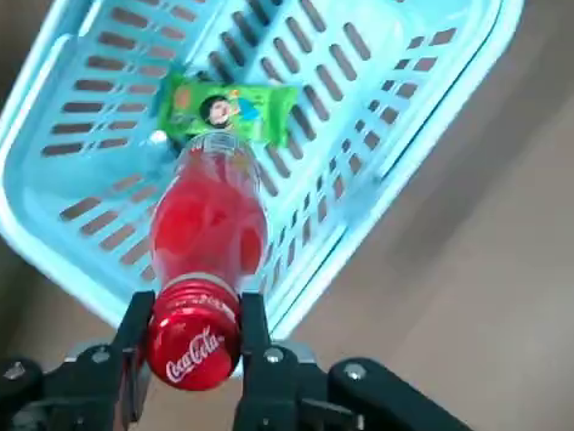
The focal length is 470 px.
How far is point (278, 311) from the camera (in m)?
0.284
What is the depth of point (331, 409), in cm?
9.7
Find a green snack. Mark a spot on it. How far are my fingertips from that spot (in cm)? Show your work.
Where the fingertips would meet: at (200, 315), depth ≈ 15.6 cm
Green snack: at (195, 106), depth ≈ 42.9 cm
Forward = object depth - fingertip depth = 42.9 - 15.6 = 27.3 cm
Right of the fingertips ≈ -1.9 cm
Down from the fingertips ≈ -9.5 cm
Distance = √(forward² + right² + down²) = √(27.3² + (-1.9)² + (-9.5)²) = 29.0 cm
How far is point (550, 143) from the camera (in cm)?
39.5
